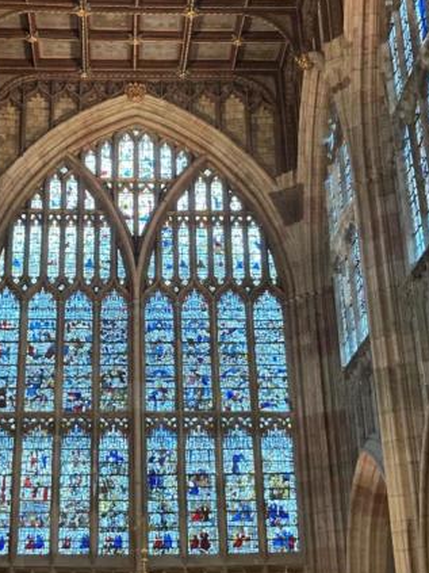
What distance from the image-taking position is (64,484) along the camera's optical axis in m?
25.6

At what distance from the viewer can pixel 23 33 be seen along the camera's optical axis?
2771cm

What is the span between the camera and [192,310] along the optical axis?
28114 mm

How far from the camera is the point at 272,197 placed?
2877cm

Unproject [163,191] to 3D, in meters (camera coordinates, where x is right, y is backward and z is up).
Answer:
(-1.58, -29.39, 2.88)

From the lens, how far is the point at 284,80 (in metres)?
29.3

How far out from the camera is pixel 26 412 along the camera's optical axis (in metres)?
26.2

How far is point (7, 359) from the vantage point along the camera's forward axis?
2693cm

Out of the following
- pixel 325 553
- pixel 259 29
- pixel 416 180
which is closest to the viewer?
pixel 416 180

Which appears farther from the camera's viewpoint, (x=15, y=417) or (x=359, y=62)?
(x=15, y=417)

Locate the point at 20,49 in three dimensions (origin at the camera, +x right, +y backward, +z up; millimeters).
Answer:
(-5742, -28436, 7017)

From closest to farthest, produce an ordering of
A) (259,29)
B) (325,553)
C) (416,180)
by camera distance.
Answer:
(416,180), (325,553), (259,29)

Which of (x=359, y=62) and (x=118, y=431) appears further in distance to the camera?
(x=118, y=431)

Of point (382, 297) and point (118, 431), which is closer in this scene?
point (382, 297)

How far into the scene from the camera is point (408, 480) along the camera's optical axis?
717 inches

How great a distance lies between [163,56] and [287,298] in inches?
321

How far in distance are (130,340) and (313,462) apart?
246 inches

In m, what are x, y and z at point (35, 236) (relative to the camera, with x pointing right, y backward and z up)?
(-5.37, -28.68, 1.50)

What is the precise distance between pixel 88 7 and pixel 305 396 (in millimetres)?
12097

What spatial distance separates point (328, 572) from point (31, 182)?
1394 centimetres

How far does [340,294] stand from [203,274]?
4605 millimetres

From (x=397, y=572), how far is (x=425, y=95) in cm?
902

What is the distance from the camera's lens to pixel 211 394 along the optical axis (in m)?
26.9
